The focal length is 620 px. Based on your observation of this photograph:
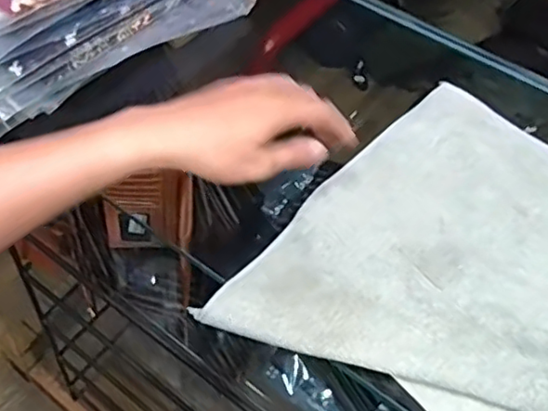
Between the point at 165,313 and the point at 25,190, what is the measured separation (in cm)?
53.9

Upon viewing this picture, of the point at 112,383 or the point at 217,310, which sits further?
the point at 112,383

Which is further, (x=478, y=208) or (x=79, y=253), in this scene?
(x=79, y=253)

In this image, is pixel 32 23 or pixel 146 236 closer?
pixel 32 23

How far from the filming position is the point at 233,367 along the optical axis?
904 mm

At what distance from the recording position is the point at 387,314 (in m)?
0.460

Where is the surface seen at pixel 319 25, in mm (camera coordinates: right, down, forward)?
(161, -671, 2338)

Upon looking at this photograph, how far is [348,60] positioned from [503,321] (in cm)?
201.0

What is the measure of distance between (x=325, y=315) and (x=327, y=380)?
0.474 metres

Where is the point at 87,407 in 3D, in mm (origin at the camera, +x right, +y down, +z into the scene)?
(-455, 495, 1455)

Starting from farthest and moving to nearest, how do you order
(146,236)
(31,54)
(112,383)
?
(112,383)
(146,236)
(31,54)

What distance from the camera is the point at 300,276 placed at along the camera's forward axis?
0.484 m

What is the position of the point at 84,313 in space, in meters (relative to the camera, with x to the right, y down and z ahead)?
(-0.407, 0.231, 1.279)

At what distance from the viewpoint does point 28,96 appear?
52.4 cm

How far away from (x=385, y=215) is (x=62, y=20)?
1.055ft

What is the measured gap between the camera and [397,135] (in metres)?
0.581

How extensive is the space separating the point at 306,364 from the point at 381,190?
0.435 metres

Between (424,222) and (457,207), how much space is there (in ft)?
0.119

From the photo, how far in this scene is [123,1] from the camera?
56.9cm

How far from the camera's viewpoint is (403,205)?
53.6cm

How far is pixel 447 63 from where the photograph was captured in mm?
2265

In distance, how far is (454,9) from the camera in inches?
79.29

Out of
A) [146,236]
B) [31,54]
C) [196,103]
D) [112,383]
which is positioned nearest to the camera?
[196,103]
